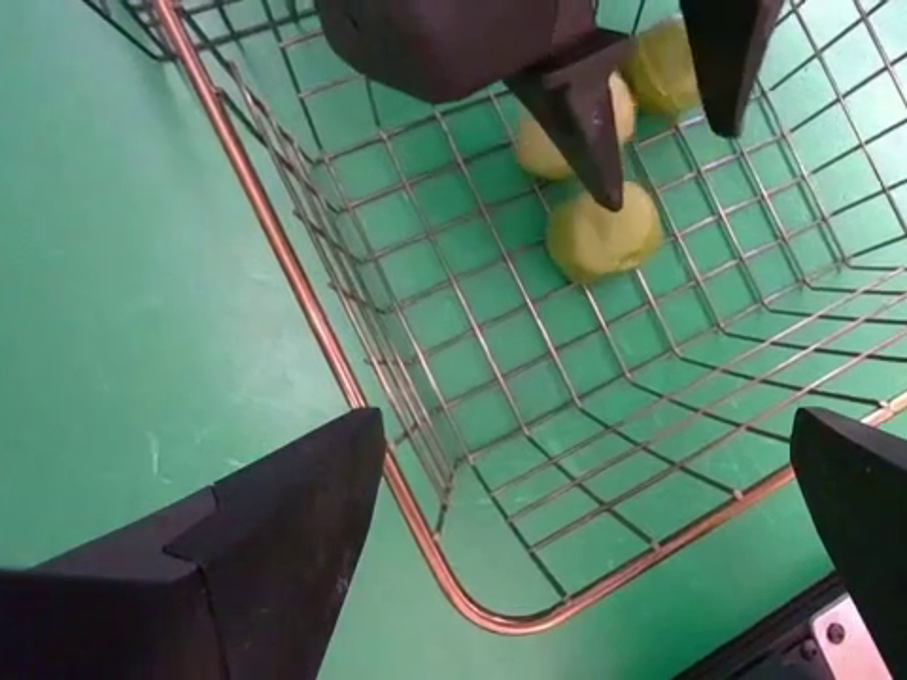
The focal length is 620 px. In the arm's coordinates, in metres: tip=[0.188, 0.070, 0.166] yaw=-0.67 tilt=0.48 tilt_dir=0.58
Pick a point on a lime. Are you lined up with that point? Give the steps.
Lime: at (605, 242)
Where the gripper would land: (506, 419)
Error right in the image ≈ 0.039 m
Error up in the image ≈ 0.077 m
Image right, in the arm's axes = (cos(yaw), sin(yaw)) = (cos(-0.67), sin(-0.67)) = (0.784, -0.621)
Image up, in the arm's axes = (-sin(yaw), cos(yaw)) = (0.621, 0.784)
Move = error right · image right + error up · image up = 0.039 · (0.784, -0.621) + 0.077 · (0.621, 0.784) = (0.078, 0.036) m
Target = tip + move = (0.188, 0.070) + (0.078, 0.036) = (0.266, 0.106) m
Length of the move = √(0.078² + 0.036²) = 0.086 m
Lined up (within 0.02 m)? 0.086 ≥ 0.02, so no
